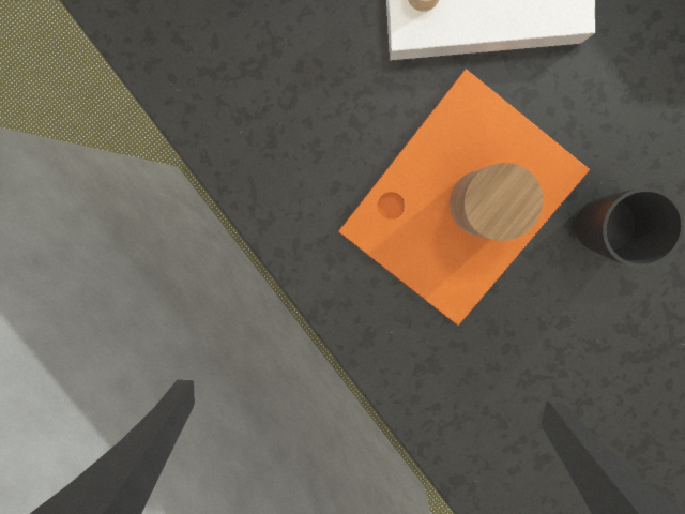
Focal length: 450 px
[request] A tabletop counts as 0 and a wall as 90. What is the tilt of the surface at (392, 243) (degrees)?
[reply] 0
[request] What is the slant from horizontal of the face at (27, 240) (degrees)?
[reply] 90
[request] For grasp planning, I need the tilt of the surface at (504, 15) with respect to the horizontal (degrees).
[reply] 0
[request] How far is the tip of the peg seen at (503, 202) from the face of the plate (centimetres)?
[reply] 4.6
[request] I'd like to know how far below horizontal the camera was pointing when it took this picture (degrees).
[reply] 83
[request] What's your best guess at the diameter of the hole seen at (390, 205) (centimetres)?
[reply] 1.9
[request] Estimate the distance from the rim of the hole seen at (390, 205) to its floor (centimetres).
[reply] 0.6
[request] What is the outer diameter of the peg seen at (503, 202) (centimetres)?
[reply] 4.7
